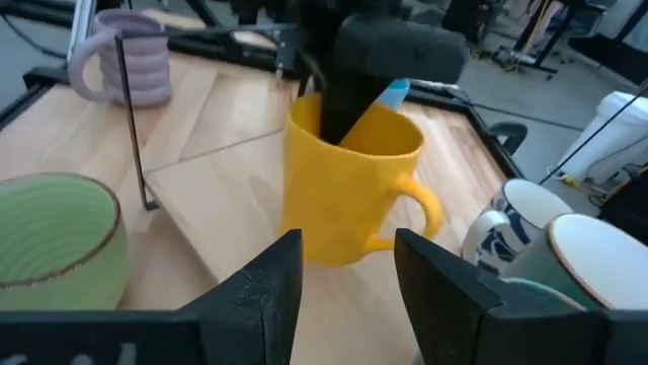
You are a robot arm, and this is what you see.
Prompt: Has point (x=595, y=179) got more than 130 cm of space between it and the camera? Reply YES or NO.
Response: YES

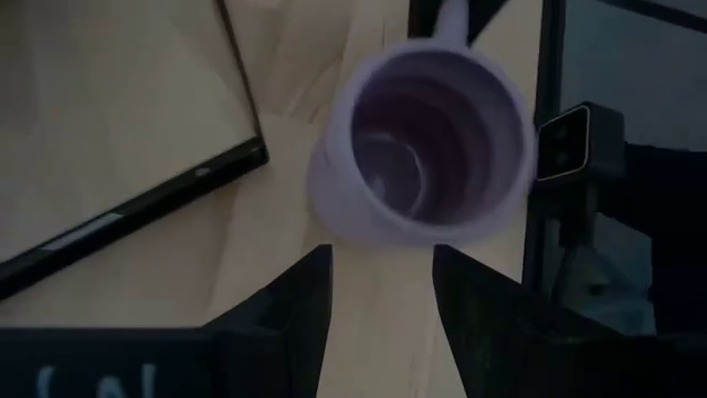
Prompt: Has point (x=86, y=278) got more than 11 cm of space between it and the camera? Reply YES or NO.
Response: YES

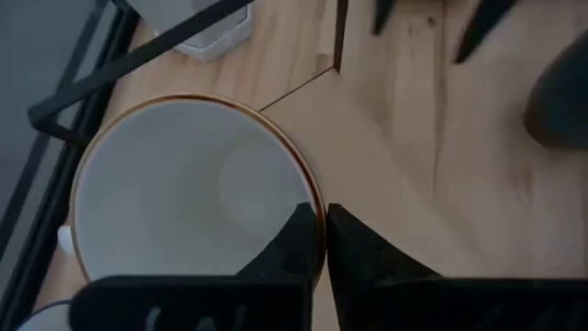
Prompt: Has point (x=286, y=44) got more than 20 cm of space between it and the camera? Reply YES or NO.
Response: YES

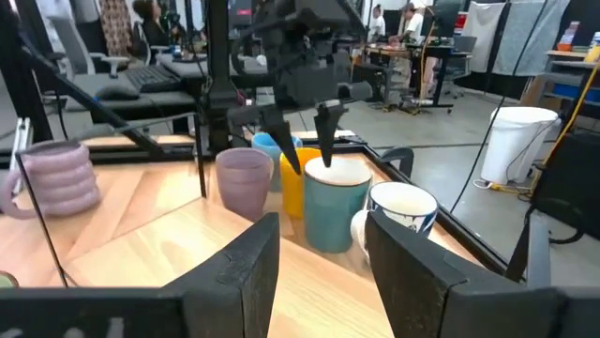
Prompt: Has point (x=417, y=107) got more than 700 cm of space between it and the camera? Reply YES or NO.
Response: NO

